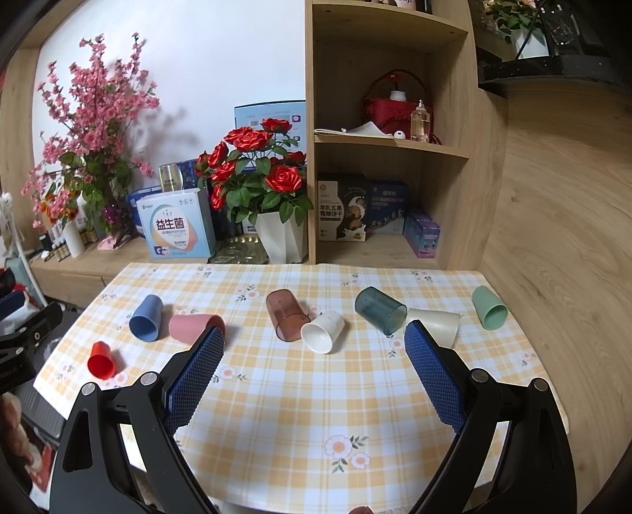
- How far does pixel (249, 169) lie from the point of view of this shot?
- roughly 543 millimeters
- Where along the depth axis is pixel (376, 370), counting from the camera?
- roughly 391 millimeters
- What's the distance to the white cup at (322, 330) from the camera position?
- roughly 434 millimeters
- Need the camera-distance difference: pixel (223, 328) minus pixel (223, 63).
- roughly -224 millimeters
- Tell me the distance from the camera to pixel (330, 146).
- roughly 832 millimeters
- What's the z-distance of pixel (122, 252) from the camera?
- roughly 863 millimeters
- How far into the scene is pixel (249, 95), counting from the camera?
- roughly 751 millimeters
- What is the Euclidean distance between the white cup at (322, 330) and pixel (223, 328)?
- roughly 194 millimeters
